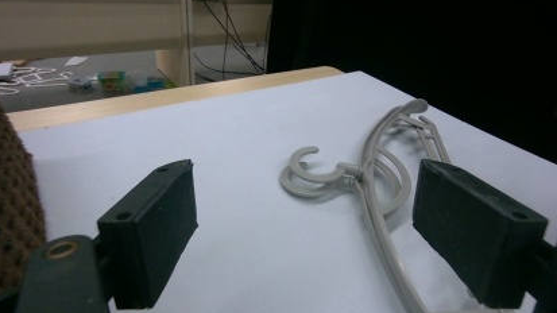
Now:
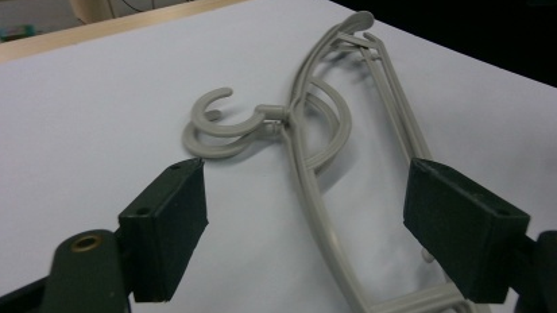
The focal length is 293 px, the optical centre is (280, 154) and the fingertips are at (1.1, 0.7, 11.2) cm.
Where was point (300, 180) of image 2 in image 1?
[372, 220]
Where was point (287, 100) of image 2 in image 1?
[359, 162]
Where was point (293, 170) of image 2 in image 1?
[365, 213]
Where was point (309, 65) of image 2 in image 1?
[377, 136]
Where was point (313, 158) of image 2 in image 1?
[381, 207]
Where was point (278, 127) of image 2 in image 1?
[353, 181]
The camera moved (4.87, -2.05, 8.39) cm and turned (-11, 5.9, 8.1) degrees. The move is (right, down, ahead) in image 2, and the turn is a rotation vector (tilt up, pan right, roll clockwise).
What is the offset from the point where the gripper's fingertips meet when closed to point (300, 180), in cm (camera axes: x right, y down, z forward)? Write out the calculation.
Same point in image 1: (372, 220)
Lens distortion: small
Corrected for the turn = (372, 220) rotated by (11, -5.9, -8.1) degrees = (342, 151)
Shift in x = 342 − 300 = 42 px
Pixels from centre = 342 − 280 = 62 px
Depth = (focal length × move right − pixels from centre × move ahead) / shift = (293 × 4.87 − 62 × 8.39) / 42 = (1426.91 − 520.18) / 42 = 906.73 / 42 = 21.6 cm
Right of the camera = (x − centre x) × depth / focal length = (300 − 280) × 21.6 / 293 = 1.5 cm
Down from the camera = (y − centre y) × depth / focal length = (180 − 154) × 21.6 / 293 = 1.9 cm
From the fingertips = (right, down, depth) − fingertips = (1.5, 1.9, 21.6) − (1.1, 0.7, 11.2) = (0.4, 1.2, 10.4) cm
Between the fingers? no
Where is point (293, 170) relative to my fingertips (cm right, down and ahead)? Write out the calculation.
Same point in image 1: (365, 213)
Lens distortion: small
Corrected for the turn = (365, 213) rotated by (11, -5.9, -8.1) degrees = (335, 145)
Shift in x = 335 − 293 = 42 px
Pixels from centre = 335 − 280 = 55 px
Depth = (focal length × move right − pixels from centre × move ahead) / shift = (293 × 4.87 − 55 × 8.39) / 42 = (1426.91 − 461.45) / 42 = 965.46 / 42 = 23.0 cm
Right of the camera = (x − centre x) × depth / focal length = (293 − 280) × 23.0 / 293 = 1.0 cm
Down from the camera = (y − centre y) × depth / focal length = (170 − 154) × 23.0 / 293 = 1.3 cm
From the fingertips = (right, down, depth) − fingertips = (1.0, 1.3, 23.0) − (1.1, 0.7, 11.2) = (-0.1, 0.6, 11.8) cm
Between the fingers? no
